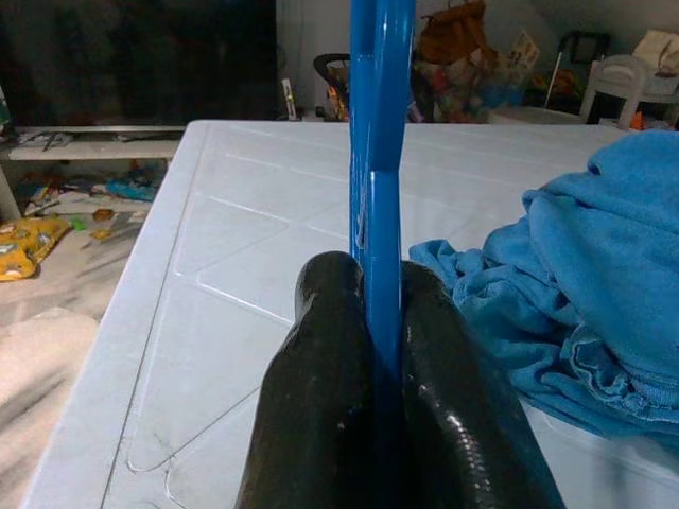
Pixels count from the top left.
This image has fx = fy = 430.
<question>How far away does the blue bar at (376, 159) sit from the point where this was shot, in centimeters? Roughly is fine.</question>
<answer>Approximately 8cm</answer>
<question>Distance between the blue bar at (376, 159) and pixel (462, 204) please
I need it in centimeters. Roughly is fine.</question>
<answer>Approximately 39cm</answer>
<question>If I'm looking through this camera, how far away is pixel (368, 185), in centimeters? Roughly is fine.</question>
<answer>Approximately 8cm</answer>
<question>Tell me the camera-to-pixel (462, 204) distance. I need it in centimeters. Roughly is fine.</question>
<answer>Approximately 45cm</answer>
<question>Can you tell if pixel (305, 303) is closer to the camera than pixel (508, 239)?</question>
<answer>Yes</answer>
